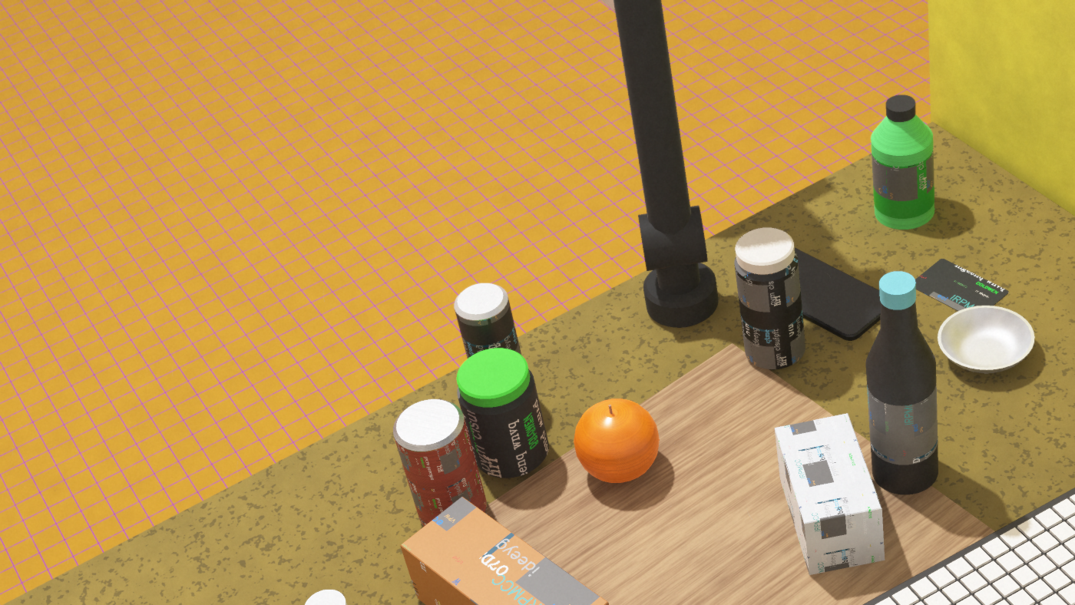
For the jar located at <502, 413>, is its width over 0.1 metres? Answer yes or no.

no

Which of the jar located at <502, 413> and the card located at <957, 286> is the physically bigger object?

the jar

